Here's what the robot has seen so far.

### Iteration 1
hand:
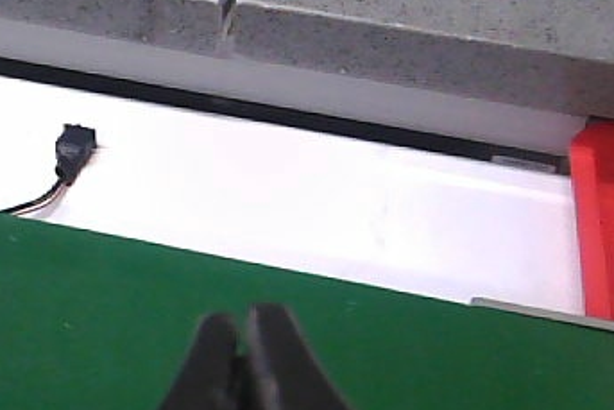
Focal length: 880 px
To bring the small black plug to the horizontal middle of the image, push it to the right.

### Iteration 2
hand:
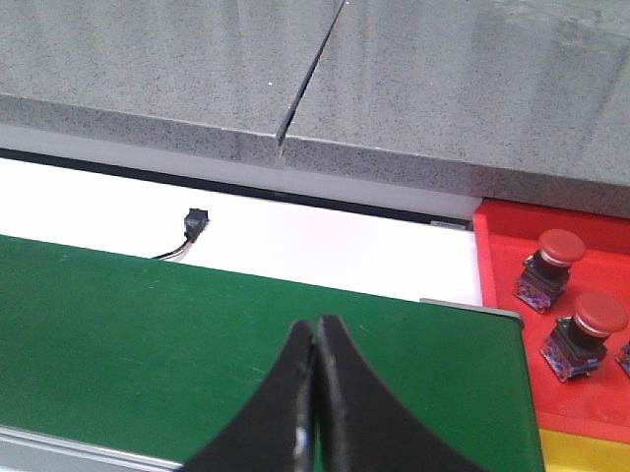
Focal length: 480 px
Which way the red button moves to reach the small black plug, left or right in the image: left.
